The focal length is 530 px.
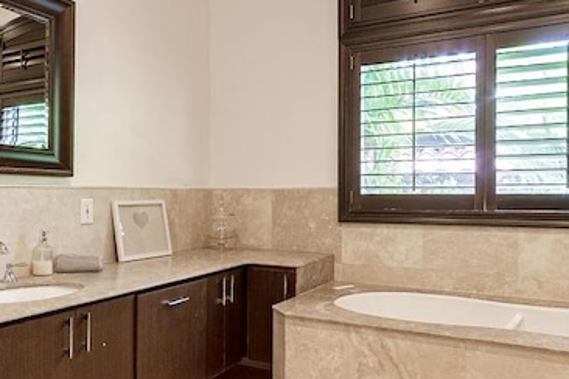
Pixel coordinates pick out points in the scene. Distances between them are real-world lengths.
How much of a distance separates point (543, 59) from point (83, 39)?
2.33 meters

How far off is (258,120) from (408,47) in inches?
41.9

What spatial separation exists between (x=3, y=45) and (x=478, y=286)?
2639 mm

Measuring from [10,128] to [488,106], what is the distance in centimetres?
237

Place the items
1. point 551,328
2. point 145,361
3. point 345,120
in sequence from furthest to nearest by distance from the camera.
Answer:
point 345,120
point 551,328
point 145,361

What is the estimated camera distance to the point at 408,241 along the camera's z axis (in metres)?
3.07

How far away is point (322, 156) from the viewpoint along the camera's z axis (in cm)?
334

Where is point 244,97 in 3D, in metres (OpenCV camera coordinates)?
(-0.28, -0.63, 3.62)

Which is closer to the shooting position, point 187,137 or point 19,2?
point 19,2

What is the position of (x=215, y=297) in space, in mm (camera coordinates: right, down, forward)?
(-356, 552, 2646)

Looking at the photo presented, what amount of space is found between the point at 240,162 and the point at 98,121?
111 cm

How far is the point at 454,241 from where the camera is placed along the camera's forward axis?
2.96 metres

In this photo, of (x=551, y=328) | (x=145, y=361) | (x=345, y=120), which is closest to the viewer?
(x=145, y=361)

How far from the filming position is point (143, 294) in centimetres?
216

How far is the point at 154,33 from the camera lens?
3.19m

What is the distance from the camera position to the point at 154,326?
7.24ft

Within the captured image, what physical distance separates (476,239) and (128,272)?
6.05ft

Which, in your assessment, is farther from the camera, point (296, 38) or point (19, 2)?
point (296, 38)

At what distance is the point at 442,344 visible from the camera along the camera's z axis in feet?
7.01

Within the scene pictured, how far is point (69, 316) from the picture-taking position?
5.93 ft

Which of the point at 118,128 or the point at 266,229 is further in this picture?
the point at 266,229

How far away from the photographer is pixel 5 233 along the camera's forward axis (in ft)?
7.28

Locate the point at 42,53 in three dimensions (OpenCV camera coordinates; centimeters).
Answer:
(-114, -64, 244)
